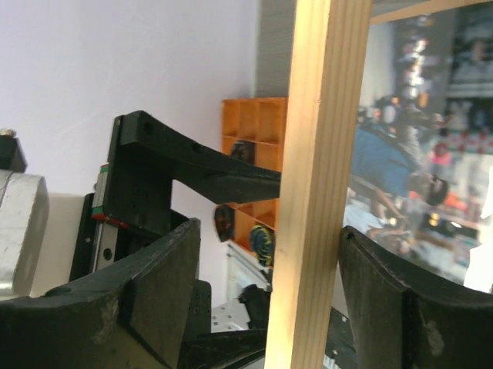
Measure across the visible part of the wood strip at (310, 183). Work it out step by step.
Actual span ~ 2.5 cm
Opposite edges: (282, 180), (345, 187)
Apparent span = sqrt((345 - 282)**2 + (187 - 180)**2) = 63 px
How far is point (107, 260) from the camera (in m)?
0.163
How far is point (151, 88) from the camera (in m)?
0.720
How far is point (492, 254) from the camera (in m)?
0.380
